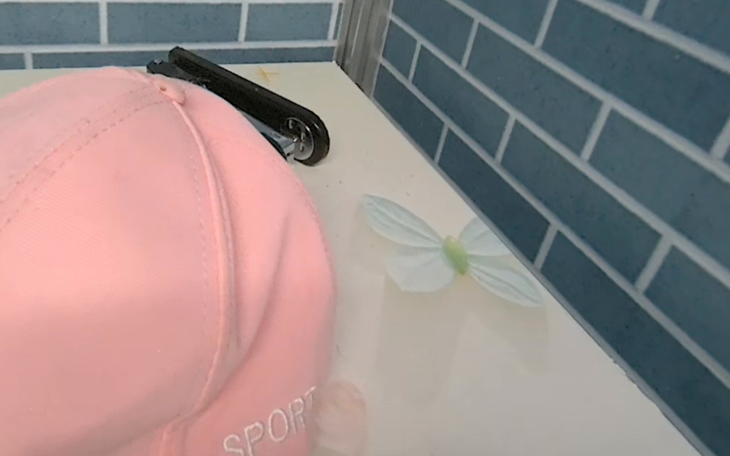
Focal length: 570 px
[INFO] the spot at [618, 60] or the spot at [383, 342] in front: the spot at [383, 342]
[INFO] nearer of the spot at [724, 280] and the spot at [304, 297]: the spot at [304, 297]
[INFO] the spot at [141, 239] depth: 159 mm
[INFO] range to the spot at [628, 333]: 384 mm
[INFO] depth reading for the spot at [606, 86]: 375 mm
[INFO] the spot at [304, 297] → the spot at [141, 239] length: 61 mm
